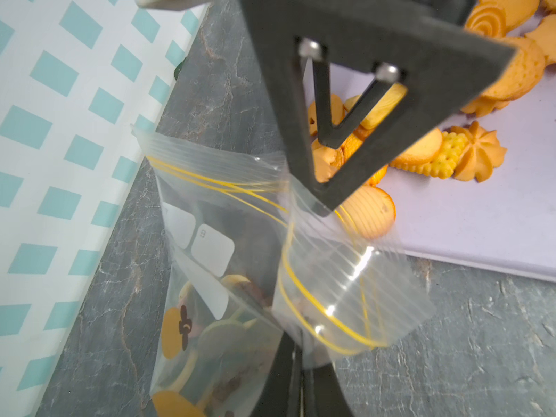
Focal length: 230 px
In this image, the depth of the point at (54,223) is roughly 29.1 centimetres.
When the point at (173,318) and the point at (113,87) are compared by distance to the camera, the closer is the point at (173,318).
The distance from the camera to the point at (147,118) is 35.4 centimetres.
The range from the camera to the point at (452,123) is 17.1 centimetres.
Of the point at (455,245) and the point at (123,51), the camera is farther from the point at (123,51).
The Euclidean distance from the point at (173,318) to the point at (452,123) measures 29.2 centimetres.
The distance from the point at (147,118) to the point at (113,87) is 5.1 centimetres.
